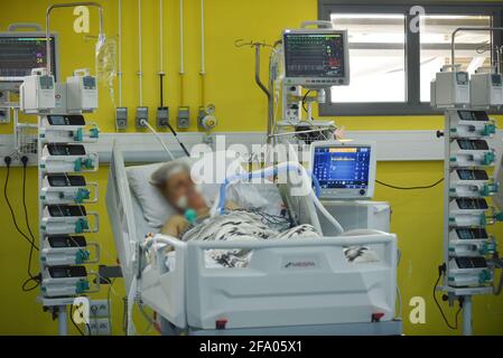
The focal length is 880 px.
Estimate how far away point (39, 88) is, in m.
4.86
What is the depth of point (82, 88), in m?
5.01
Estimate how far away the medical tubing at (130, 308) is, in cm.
402.3
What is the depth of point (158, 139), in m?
5.76
